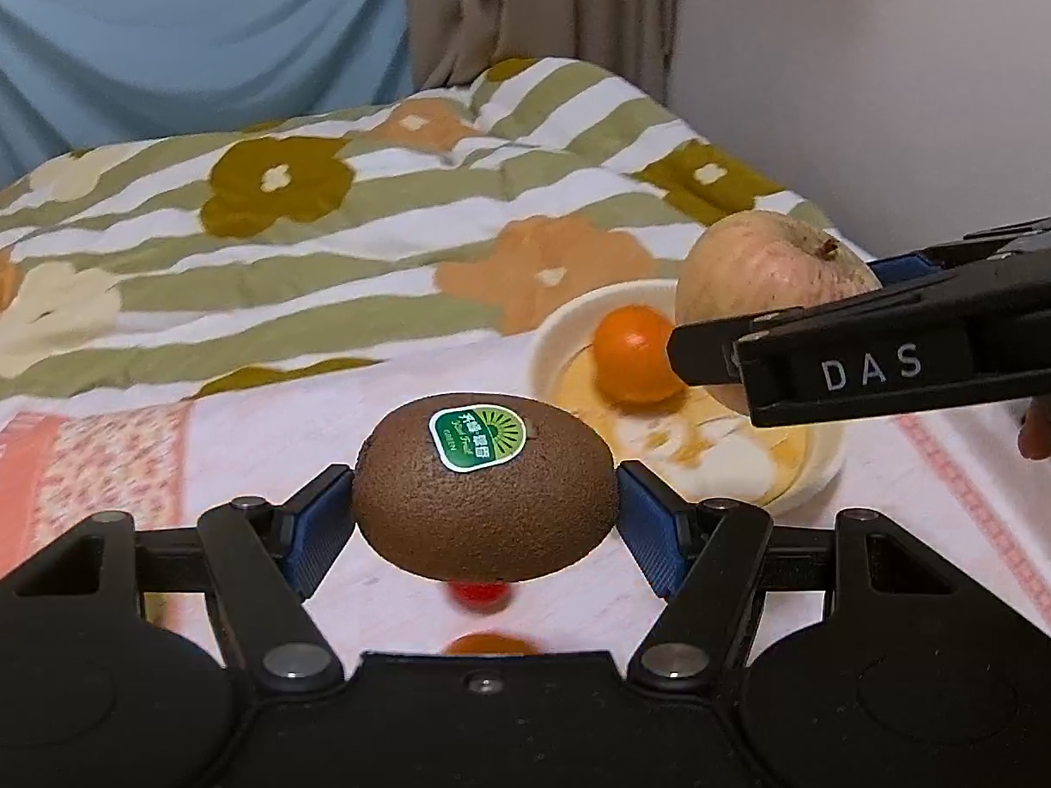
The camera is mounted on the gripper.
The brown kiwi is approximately 2.3 inches in width.
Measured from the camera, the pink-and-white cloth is 15.2 inches away.
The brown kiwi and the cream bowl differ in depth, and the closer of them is the brown kiwi.
